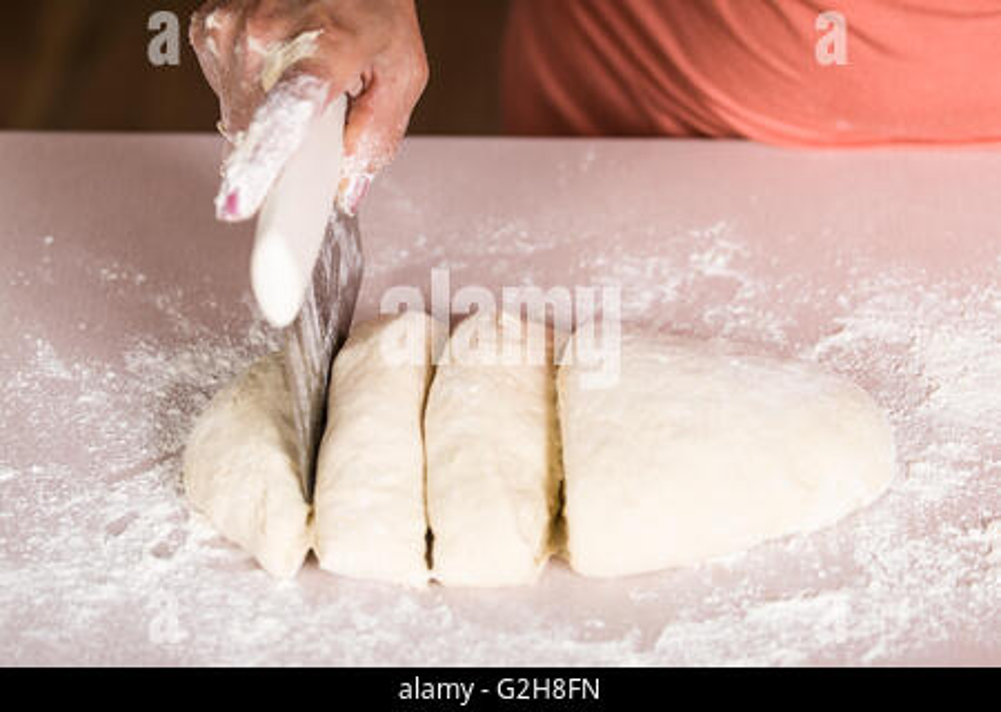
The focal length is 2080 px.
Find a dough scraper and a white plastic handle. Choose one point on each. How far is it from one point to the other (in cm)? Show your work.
Dough scraper: pixel (310, 274), depth ≈ 87.4 cm
White plastic handle: pixel (299, 219), depth ≈ 85.3 cm
Offset in the image plane ≈ 2.2 cm
Depth offset = 87.4 - 85.3 = 2.1 cm
Distance = √(offset in the image plane² + depth offset²) = √(2.2² + 2.1²) = 3.0 cm
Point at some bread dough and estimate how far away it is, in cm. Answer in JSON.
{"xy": [510, 461], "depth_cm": 91.1}
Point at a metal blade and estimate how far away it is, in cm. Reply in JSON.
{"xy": [321, 339], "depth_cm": 95.6}
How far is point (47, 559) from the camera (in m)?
0.915
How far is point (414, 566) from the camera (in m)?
0.891
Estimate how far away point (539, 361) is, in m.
0.973
